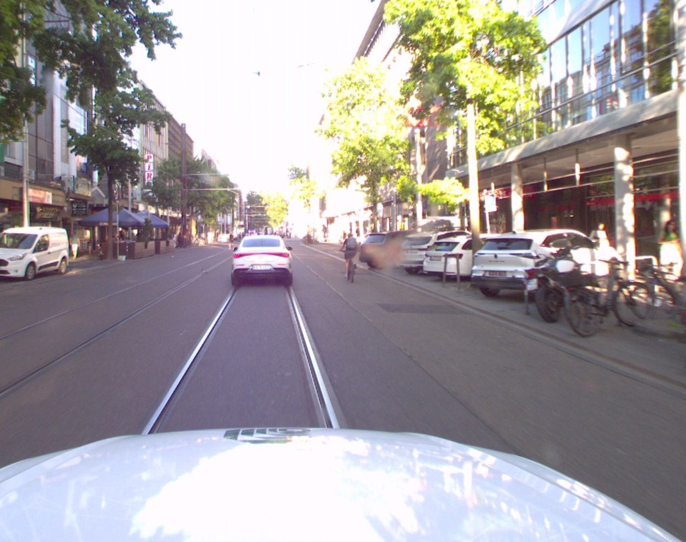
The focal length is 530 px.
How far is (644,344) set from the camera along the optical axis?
8.35 meters

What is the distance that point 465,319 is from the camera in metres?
10.2

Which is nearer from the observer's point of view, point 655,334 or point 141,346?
point 141,346

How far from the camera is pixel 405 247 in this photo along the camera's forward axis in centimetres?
2035

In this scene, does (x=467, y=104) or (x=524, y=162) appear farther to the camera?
(x=524, y=162)

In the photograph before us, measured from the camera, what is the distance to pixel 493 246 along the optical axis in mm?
13042

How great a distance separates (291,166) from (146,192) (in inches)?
1243

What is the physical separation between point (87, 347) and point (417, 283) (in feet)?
39.8

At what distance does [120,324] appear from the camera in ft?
28.8

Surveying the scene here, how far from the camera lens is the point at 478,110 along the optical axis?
15.9 meters

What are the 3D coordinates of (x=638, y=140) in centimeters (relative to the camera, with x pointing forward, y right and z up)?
(1632, 819, 375)

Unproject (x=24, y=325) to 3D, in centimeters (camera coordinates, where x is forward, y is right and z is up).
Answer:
(850, -553, -95)

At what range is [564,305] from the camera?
10624mm

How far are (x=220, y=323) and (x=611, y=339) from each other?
19.6 feet

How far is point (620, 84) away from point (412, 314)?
380 inches

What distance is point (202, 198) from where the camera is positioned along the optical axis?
5866 centimetres

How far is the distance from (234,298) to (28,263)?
923 cm

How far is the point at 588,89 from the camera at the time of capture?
16635 mm

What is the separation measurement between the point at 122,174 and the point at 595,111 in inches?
1003

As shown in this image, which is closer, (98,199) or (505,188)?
(505,188)

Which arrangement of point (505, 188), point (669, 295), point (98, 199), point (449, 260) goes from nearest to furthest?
1. point (669, 295)
2. point (449, 260)
3. point (505, 188)
4. point (98, 199)

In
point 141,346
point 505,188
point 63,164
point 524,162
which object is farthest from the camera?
point 63,164

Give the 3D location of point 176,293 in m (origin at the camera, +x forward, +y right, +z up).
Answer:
(13.38, -4.40, -0.57)
